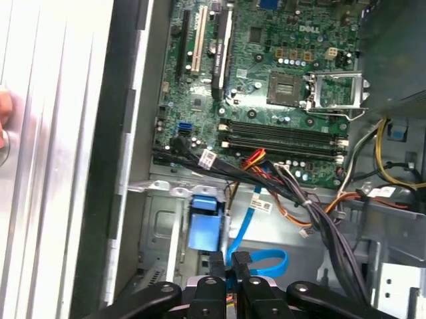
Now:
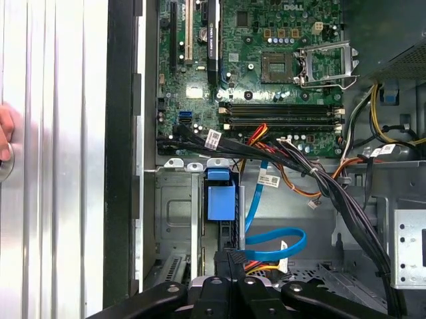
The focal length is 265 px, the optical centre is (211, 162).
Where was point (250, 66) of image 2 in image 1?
[257, 85]
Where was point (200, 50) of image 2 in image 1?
[208, 62]
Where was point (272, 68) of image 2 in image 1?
[279, 89]
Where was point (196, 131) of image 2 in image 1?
[193, 144]
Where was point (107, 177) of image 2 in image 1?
[88, 194]
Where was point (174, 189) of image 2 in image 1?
[164, 200]
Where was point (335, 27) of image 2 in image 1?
[349, 55]
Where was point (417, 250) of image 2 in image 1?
[402, 307]
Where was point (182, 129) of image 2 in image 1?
[177, 143]
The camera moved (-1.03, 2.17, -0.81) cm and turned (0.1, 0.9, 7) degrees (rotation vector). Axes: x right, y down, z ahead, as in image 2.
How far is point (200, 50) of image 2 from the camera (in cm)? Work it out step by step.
Match in image 1: (208, 62)
Lens distortion: small
With the camera's turn undone = (208, 62) rotated by (-0.1, -0.9, -7) degrees = (192, 64)
Shift in y = 64 - 50 = 14 px
Pixels from centre = 64 - 162 = -98 px
Depth = (focal length * move down - pixels from centre * move ahead) / shift = (265 * 2.17 - (-98) * (-0.81)) / 14 = (575.05 - 79.38) / 14 = 495.67 / 14 = 35.4 cm
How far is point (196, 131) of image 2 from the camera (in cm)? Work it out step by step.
Match in image 1: (193, 144)
Lens distortion: small
With the camera's turn undone = (193, 144) rotated by (-0.1, -0.9, -7) degrees = (187, 147)
Shift in y = 147 - 131 = 16 px
Pixels from centre = 147 - 162 = -15 px
Depth = (focal length * move down - pixels from centre * move ahead) / shift = (265 * 2.17 - (-15) * (-0.81)) / 16 = (575.05 - 12.15) / 16 = 562.9 / 16 = 35.2 cm
